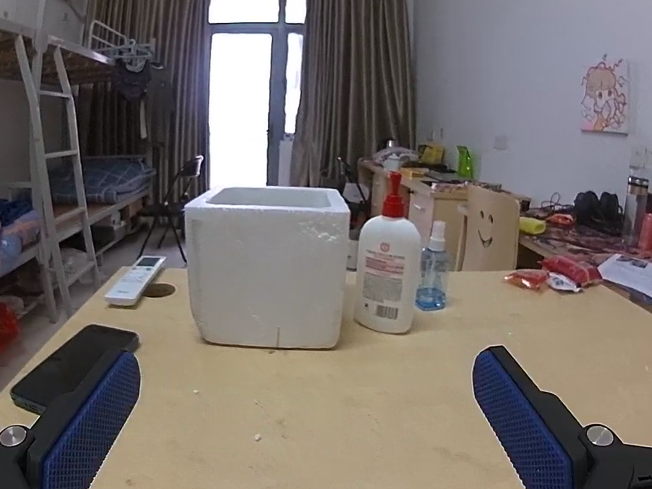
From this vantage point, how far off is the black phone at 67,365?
Somewhere near 347 millimeters.
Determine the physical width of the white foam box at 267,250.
That'd be about 169 millimeters.
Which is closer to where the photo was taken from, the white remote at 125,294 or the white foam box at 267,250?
The white foam box, I think.
